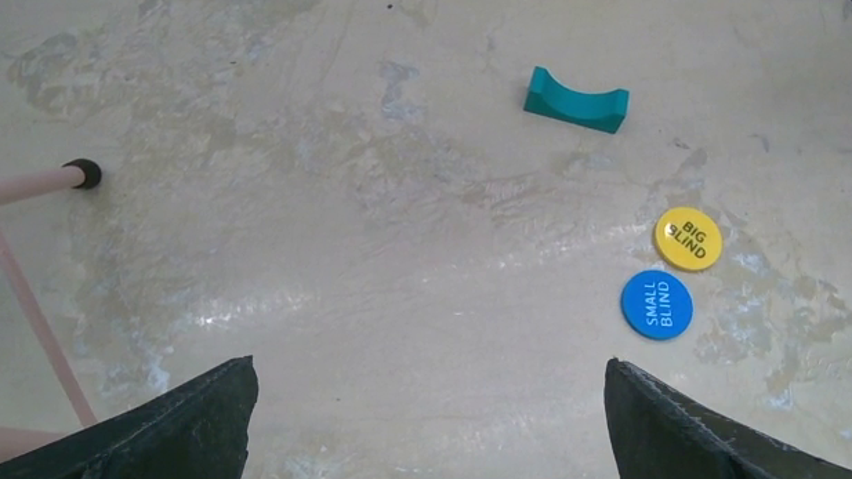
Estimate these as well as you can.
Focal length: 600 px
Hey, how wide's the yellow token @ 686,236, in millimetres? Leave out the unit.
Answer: 51
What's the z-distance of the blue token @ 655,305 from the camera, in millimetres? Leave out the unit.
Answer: 408
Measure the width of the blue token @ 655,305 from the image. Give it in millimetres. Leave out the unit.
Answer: 50
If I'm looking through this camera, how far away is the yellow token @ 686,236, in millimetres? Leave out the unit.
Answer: 431
